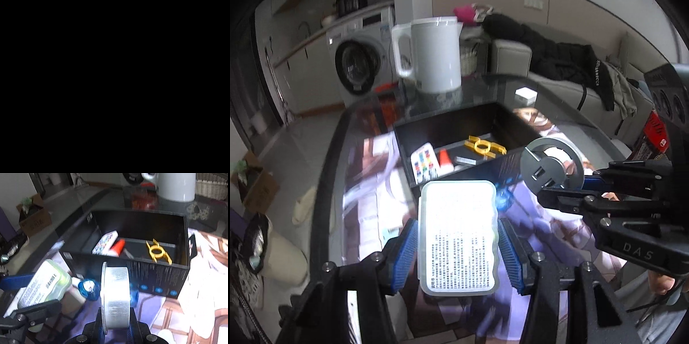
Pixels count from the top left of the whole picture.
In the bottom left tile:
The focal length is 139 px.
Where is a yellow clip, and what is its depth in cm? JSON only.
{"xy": [157, 252], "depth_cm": 24.0}
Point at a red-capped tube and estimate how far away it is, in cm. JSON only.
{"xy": [118, 247], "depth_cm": 24.4}
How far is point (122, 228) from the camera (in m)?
0.254
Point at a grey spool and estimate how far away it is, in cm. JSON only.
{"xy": [115, 297], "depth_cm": 9.0}
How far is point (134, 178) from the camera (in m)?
1.052
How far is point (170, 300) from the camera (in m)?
0.188
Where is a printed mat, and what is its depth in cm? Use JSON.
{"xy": [217, 292], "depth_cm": 17.8}
